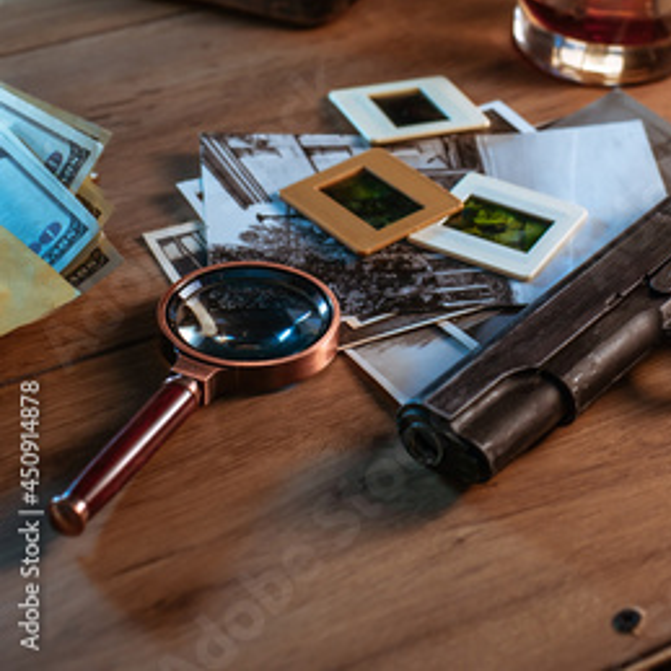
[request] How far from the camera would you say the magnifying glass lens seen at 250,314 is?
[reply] 87.0 cm
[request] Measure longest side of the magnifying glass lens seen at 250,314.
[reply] 6.5 cm
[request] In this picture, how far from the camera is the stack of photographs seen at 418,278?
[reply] 91.5 cm
